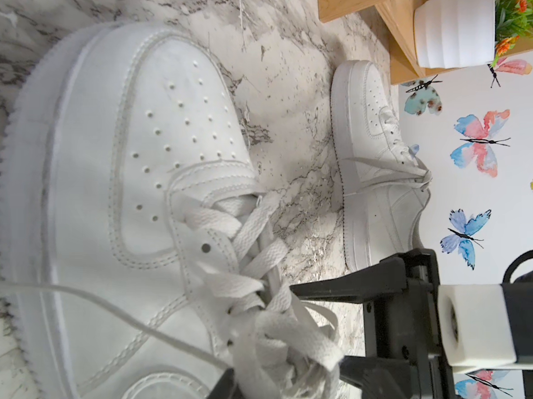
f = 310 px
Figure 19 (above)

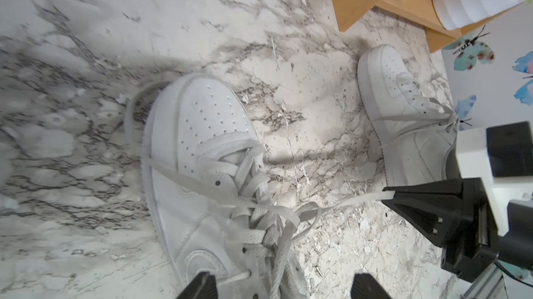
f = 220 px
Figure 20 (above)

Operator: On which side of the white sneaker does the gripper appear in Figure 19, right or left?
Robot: Left.
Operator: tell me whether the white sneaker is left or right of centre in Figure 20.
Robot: Right.
